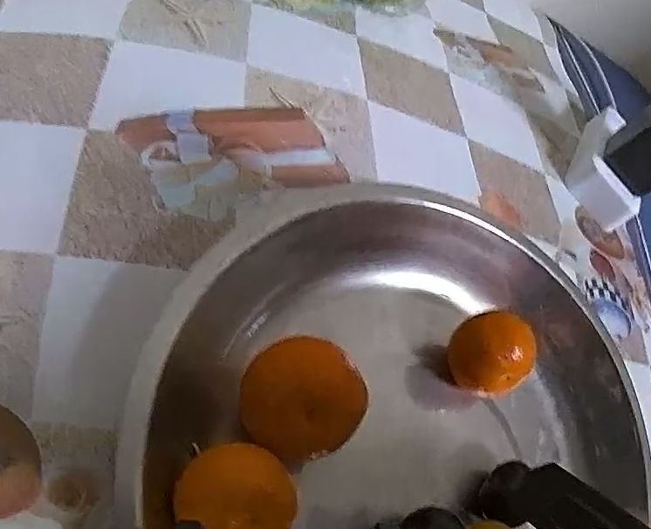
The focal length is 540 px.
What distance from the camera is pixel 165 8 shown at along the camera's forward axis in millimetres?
260

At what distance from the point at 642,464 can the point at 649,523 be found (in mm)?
28

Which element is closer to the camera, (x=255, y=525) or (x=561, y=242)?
(x=255, y=525)

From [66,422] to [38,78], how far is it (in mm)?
157

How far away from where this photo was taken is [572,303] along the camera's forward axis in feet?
0.771

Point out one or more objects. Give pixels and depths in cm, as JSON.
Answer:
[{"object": "steel bowl", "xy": [359, 203], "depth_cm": 20.2}]

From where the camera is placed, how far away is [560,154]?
0.357m

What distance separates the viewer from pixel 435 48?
348 mm

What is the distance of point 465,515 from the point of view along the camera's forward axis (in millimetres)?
195

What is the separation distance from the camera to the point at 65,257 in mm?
179

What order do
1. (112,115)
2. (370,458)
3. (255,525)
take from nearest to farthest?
(255,525) < (370,458) < (112,115)

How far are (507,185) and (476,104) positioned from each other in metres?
0.066

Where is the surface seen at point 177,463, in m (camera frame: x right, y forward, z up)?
(-0.045, 0.148, -0.059)

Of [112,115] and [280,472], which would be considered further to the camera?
[112,115]

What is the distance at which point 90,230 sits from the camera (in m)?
0.187

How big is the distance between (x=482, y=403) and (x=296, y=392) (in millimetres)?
105

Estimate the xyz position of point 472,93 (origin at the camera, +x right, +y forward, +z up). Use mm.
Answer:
(97, 338, 117)

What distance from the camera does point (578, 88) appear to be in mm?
433
